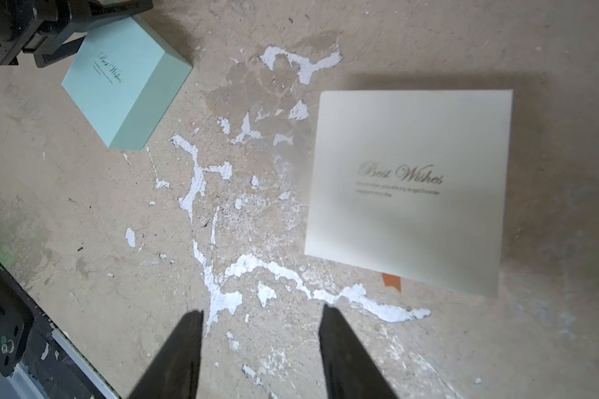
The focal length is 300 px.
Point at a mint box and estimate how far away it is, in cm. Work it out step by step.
Pixel: (129, 83)
Edge pixels: (92, 127), (153, 30)
Span in pixels = sqrt((153 - 92)**2 + (127 - 30)**2) = 115 px
Actual span ~ 9.6 cm
Depth = focal length * actual span / span in pixels = 300 * 9.6 / 115 = 25.0 cm
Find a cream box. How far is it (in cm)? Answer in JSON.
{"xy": [409, 188], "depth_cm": 15.4}
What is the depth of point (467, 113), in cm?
14.6
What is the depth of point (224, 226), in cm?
24.0
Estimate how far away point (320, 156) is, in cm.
17.5
